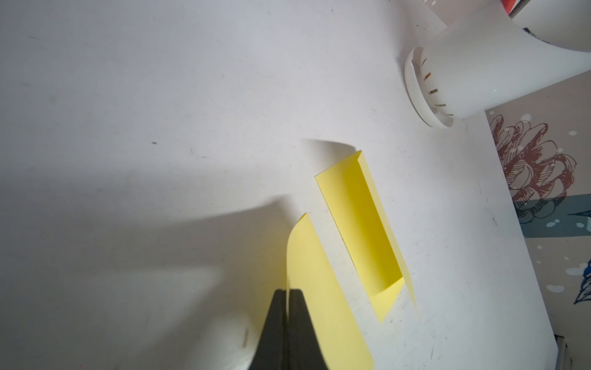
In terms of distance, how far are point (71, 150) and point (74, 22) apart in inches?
2.16

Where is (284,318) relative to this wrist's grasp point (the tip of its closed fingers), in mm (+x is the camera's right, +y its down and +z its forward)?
(-3, -4, -21)

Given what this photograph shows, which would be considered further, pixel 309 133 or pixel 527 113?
pixel 527 113

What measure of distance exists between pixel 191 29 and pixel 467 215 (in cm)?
39.4

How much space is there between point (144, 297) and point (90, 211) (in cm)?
3.9

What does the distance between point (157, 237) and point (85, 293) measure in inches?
1.09

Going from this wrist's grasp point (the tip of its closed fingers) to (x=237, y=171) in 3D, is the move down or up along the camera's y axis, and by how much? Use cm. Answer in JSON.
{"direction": "up", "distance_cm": 5.5}

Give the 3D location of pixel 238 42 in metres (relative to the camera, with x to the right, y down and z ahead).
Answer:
(-0.036, -0.086, 0.137)

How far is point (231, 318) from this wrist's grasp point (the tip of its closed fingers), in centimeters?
3.4

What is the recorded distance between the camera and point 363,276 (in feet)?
0.516

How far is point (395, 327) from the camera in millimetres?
168

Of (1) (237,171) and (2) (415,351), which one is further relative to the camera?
(2) (415,351)

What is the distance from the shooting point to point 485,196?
37.9 cm

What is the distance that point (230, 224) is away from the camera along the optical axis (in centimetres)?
11.0

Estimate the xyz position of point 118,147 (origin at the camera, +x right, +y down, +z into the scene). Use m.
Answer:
(-0.075, -0.013, 0.090)

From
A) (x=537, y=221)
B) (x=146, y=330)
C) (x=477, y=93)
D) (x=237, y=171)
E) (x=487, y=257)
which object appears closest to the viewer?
(x=146, y=330)

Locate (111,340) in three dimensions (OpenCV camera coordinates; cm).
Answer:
(-6.8, 5.6, 7.8)

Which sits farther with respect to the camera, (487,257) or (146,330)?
(487,257)

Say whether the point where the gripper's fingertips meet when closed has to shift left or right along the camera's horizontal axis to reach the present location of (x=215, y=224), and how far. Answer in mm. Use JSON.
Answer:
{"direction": "left", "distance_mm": 39}

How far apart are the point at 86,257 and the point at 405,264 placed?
8.72 inches

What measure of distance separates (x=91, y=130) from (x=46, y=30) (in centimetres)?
4.2

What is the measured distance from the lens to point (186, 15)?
4.75 inches

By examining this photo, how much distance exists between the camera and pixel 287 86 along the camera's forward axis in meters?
0.153

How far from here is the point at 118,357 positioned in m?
0.078

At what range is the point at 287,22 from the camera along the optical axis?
0.557 feet

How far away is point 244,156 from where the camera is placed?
4.79 inches

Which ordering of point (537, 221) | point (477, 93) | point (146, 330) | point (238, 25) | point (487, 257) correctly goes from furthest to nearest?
point (537, 221) → point (487, 257) → point (477, 93) → point (238, 25) → point (146, 330)
